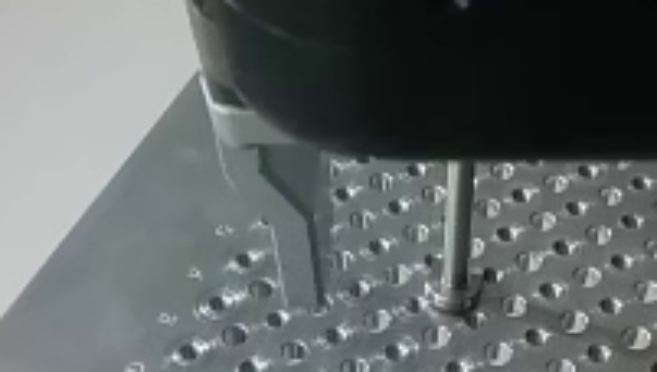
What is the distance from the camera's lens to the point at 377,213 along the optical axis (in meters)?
0.350

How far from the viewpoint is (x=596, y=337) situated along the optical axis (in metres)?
0.306

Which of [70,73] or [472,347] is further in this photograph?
[70,73]

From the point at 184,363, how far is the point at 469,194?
0.333 ft

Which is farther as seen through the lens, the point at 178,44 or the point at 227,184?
the point at 178,44

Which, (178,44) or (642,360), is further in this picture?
(178,44)

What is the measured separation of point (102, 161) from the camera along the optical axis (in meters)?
1.391

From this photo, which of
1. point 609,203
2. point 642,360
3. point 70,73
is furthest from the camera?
point 70,73

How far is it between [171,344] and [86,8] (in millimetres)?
1401

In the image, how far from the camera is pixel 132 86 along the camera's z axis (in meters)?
1.498

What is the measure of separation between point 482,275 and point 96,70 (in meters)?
1.282

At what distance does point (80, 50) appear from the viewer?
156.0 cm

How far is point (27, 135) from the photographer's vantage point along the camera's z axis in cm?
143.5

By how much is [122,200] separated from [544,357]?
0.518 feet

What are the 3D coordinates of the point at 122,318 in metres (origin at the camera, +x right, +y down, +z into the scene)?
(-0.065, 0.042, 0.322)

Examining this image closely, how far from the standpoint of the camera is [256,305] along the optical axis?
32.3cm

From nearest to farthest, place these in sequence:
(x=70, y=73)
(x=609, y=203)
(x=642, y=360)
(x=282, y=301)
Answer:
(x=642, y=360) < (x=282, y=301) < (x=609, y=203) < (x=70, y=73)

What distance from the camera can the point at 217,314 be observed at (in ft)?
1.053

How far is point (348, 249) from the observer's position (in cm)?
33.8

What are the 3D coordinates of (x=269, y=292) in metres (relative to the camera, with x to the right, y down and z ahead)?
(-0.019, 0.035, 0.326)

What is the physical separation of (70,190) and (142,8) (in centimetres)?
40.6

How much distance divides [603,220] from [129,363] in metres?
0.166

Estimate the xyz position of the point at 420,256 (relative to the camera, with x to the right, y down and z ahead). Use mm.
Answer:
(31, 24, 335)
